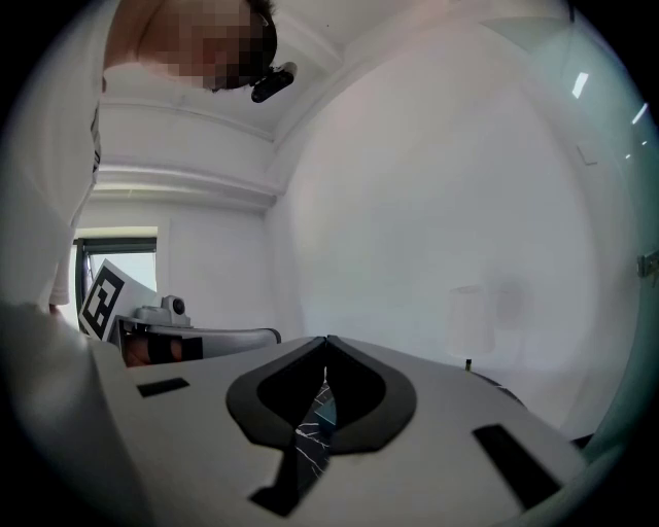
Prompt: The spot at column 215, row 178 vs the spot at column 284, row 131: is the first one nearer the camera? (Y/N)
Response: Y

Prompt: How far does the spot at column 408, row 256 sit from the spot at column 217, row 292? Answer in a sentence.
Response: It comes to 1506 millimetres.

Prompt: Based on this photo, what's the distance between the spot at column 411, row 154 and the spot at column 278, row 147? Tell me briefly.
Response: Somewhere around 1520 millimetres.

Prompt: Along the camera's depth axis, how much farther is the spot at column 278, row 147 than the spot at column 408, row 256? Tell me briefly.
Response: 817 millimetres behind.

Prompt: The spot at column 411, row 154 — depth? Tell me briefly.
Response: Roughly 599 millimetres.

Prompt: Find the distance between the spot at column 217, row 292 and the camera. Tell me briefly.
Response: Estimated at 1214 millimetres.

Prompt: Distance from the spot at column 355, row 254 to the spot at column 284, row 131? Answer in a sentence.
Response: It comes to 1661 millimetres.

